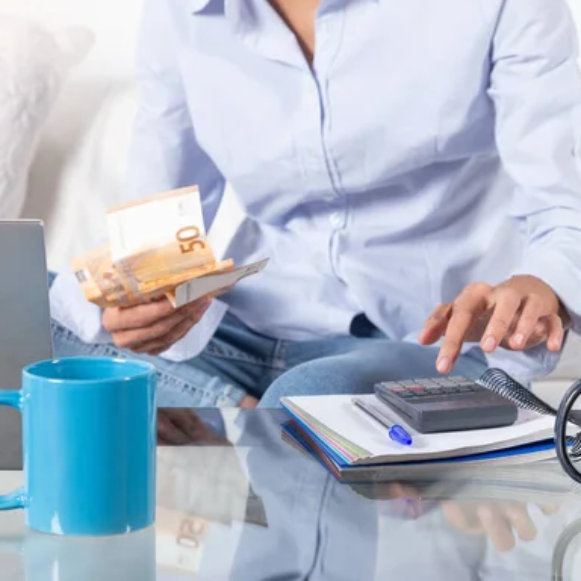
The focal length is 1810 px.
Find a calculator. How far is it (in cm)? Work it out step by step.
Pixel: (447, 404)
Endpoints: (374, 392), (516, 413)
Size in the image = sqrt((516 - 374)^2 + (413 - 392)^2) = 144 px
True size: about 10.5 cm
Distance from the camera = focal length * true size / size in the image = 1810 * 10.5 / 144 = 132.0 cm
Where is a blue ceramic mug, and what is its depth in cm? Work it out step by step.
Pixel: (77, 447)
Endpoints: (29, 527), (130, 360)
Size in the image = sqrt((130 - 29)^2 + (527 - 360)^2) = 195 px
True size: about 12.2 cm
Distance from the camera = focal length * true size / size in the image = 1810 * 12.2 / 195 = 113.2 cm
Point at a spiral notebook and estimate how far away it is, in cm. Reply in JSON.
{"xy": [466, 448], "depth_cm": 127.7}
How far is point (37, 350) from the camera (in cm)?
123.8
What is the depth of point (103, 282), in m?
1.62
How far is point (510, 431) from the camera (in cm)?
130.2
